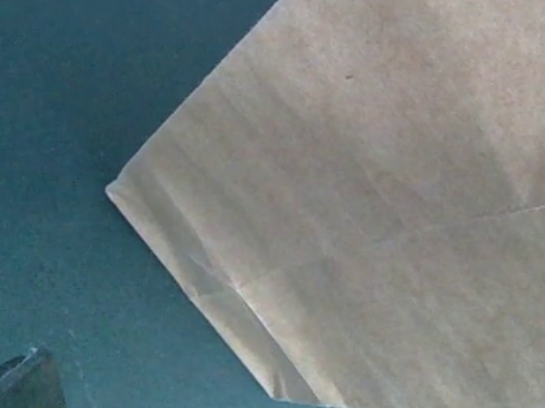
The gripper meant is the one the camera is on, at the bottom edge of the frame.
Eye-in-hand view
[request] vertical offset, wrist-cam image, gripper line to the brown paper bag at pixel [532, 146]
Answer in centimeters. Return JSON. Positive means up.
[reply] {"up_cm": 2.9}
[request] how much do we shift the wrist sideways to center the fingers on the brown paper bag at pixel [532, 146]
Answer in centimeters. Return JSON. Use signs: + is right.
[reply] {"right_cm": 3.1}
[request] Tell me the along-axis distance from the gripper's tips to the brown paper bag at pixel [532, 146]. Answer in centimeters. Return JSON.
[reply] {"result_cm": 2.9}
